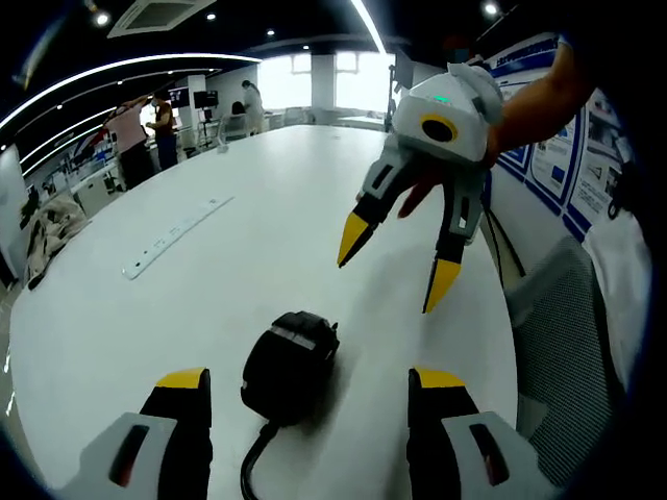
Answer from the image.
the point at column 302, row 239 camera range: 0.352 m.
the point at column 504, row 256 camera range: 1.655 m.
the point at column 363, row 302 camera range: 0.258 m.
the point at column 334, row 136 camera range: 1.142 m.
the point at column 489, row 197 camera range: 2.417 m.
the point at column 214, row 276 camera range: 0.285 m.
